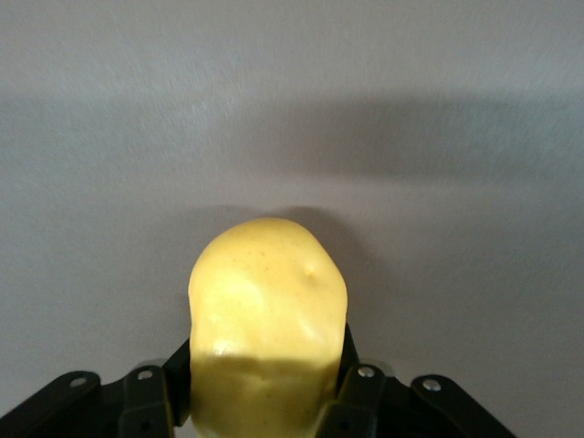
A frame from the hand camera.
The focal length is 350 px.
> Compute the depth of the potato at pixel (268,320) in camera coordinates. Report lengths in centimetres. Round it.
11 centimetres
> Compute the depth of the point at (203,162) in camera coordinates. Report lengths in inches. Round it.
6 inches
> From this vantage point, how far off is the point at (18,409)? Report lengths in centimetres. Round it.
10 centimetres
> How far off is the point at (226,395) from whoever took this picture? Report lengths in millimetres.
108 millimetres
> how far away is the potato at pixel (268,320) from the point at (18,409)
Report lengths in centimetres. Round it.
7 centimetres
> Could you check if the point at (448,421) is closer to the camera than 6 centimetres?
no
